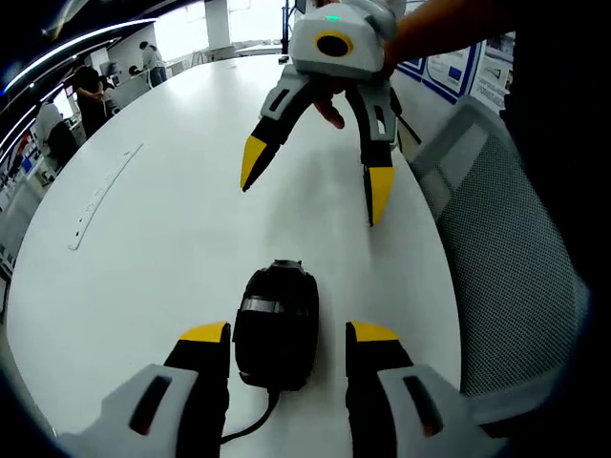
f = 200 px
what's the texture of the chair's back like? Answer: it's a grey mesh with lots of tiny holes.
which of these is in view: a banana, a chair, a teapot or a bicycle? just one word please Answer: chair
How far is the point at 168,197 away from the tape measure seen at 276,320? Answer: about 25.2 cm
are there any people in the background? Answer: yes, a few people can be seen at the far left.
